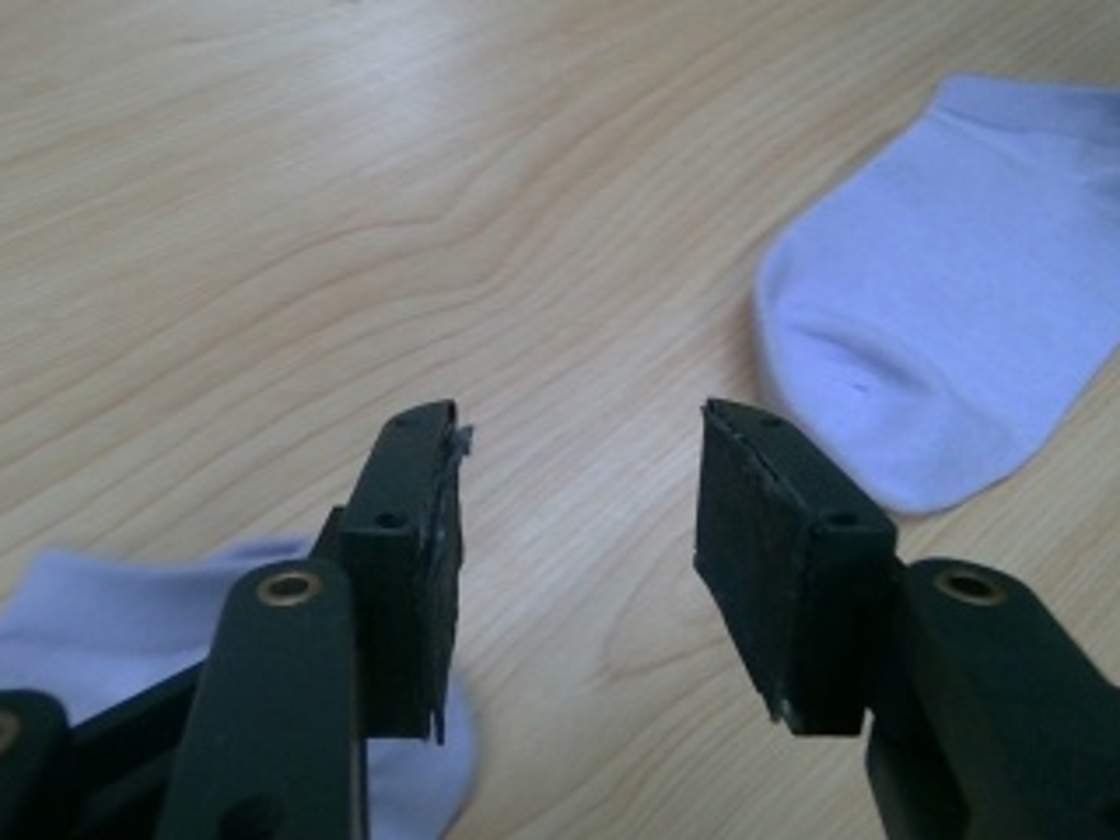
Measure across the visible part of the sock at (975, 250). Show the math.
True size: about 8.4 cm
Opposite edges: (879, 156), (1097, 370)
Size in the image = sqrt((1097 - 879)^2 + (370 - 156)^2) = 305 px
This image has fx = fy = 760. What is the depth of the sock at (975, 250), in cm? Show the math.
Depth = focal length * true size / size in the image = 760 * 8.4 / 305 = 20.9 cm
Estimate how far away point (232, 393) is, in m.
0.18
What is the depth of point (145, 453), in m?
0.17
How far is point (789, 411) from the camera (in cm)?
18.1
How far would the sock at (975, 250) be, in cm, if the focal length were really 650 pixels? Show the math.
Depth = focal length * true size / size in the image = 650 * 8.4 / 305 = 17.9 cm
